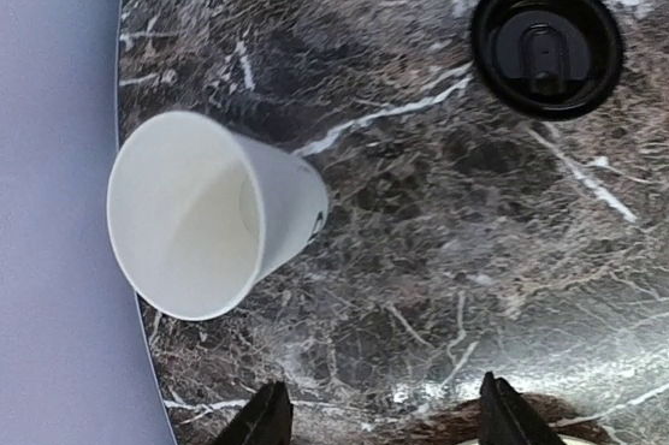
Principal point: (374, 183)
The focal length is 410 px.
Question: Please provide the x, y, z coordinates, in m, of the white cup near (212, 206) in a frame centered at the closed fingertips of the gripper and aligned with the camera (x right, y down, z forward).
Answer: -0.101, -0.040, 0.144

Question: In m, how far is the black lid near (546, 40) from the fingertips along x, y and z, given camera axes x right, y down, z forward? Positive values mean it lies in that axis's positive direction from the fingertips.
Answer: 0.099, -0.138, 0.127

